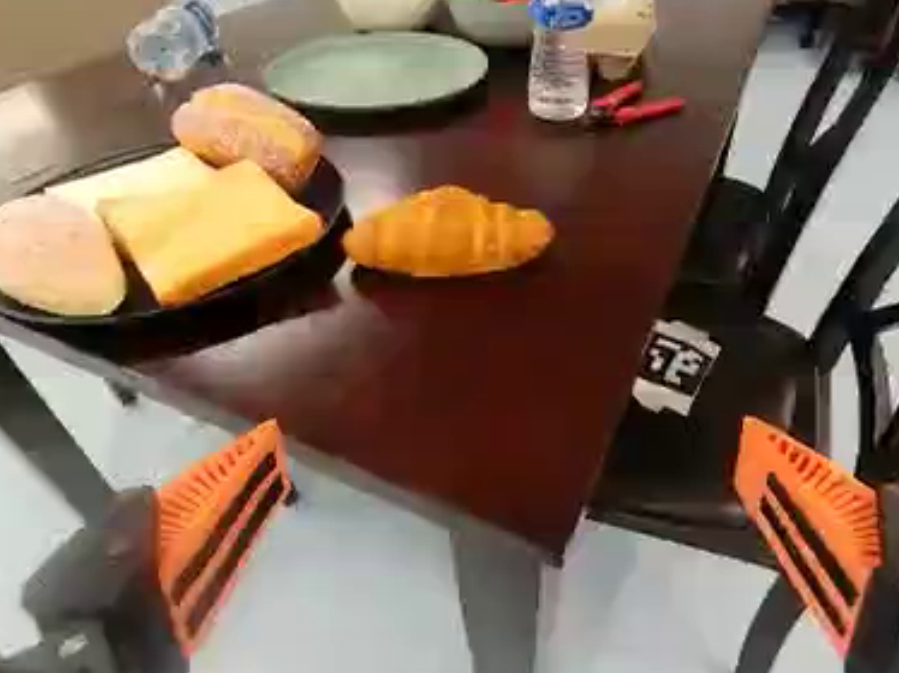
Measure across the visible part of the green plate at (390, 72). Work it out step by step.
Real size ≈ 25.0 cm
Endpoints: (263, 72), (484, 72)
Apparent size = 484 - 263 = 221 px
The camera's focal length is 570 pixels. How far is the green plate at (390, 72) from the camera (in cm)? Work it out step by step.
Distance = focal length × real size / apparent size = 570 × 25.0 / 221 = 64.5 cm
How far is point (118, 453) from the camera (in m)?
1.093
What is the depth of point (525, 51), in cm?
76.5
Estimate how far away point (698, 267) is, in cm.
89.8
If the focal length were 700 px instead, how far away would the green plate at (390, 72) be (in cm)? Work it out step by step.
Distance = focal length × real size / apparent size = 700 × 25.0 / 221 = 79.2 cm
